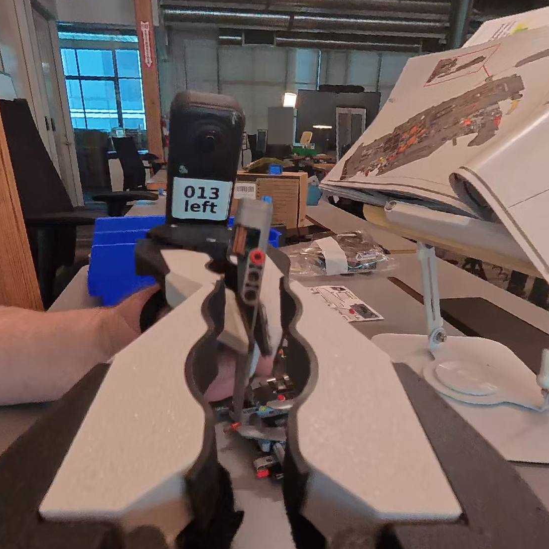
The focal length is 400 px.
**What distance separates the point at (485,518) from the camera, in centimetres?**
Looking through the camera, the point at (485,518) is about 6.0 cm away.

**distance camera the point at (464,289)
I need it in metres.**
The estimated depth of the point at (464,289) from the camera is 0.730 m.

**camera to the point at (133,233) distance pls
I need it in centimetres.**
From where the picture was taken, the point at (133,233) is about 76.8 cm away.

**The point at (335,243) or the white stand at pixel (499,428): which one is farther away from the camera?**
Of the point at (335,243) and the white stand at pixel (499,428), the one with the larger depth is the point at (335,243).

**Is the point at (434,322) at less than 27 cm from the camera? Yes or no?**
no

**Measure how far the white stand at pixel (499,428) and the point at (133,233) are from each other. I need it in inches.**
Straight-line distance, the white stand at pixel (499,428) to the point at (133,233): 26.0 in.

